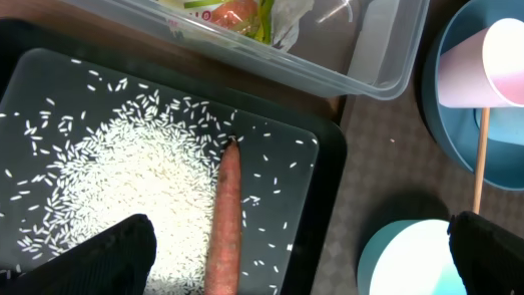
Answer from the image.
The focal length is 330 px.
Query: When a scanner sweeps this picture from top to bottom, does it reach the pink cup at (x=479, y=60) earlier than the carrot at (x=222, y=263)? Answer in JSON.
Result: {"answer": "yes"}
Query: If pixels are streamed from the bottom row upward, does the carrot at (x=222, y=263) arrive after the pink cup at (x=479, y=60)? Answer in JSON.
Result: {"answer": "no"}
Query: Which way do you tap the pink cup at (x=479, y=60), right or left in this view, to close the gap between it and the carrot at (x=222, y=263)? Answer in JSON.
Result: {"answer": "left"}
Query: Suppose the carrot at (x=222, y=263) stays put and the pink cup at (x=479, y=60) is blown away from it. Would the pink cup at (x=479, y=60) drift to the right in the photo? Answer in JSON.
Result: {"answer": "yes"}
